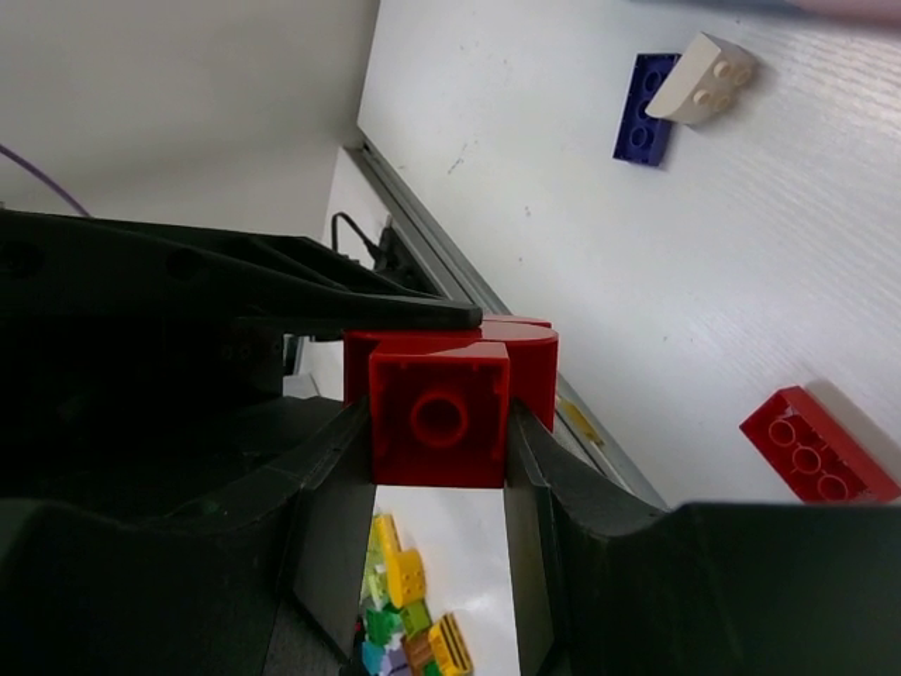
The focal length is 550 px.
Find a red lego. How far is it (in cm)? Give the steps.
Position in the image: (811, 451)
Edges: (792, 487), (846, 434)
Apparent span = √((846 - 792)² + (487 - 434)²) = 76 px
Actual span ≈ 3.5 cm
Depth = focal length × actual span / apparent span = 550 × 3.5 / 76 = 25.3 cm
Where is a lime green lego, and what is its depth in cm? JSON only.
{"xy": [414, 616], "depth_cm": 65.2}
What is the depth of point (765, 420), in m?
0.277
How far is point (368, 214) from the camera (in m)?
0.716
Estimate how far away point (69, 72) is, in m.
0.584
